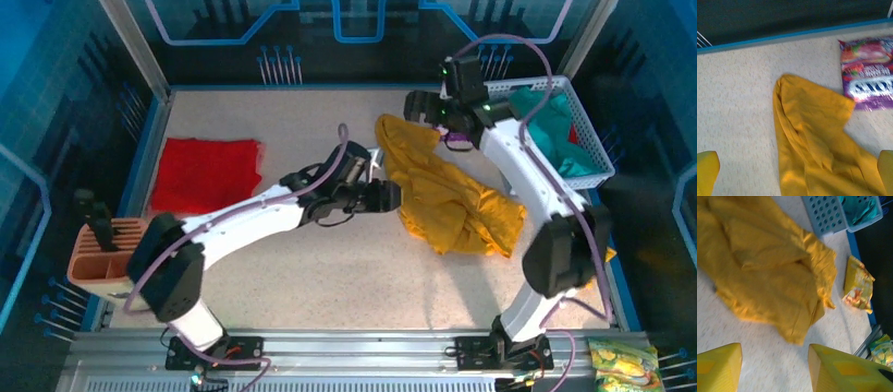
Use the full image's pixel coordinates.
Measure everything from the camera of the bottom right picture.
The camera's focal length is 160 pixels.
Along the tool axis, the snack packet seen at (858, 283) sits beyond the tool tip by fourteen inches.
I need to move sideways to line up with the snack packet seen at (858, 283), and the move is nine inches to the right.
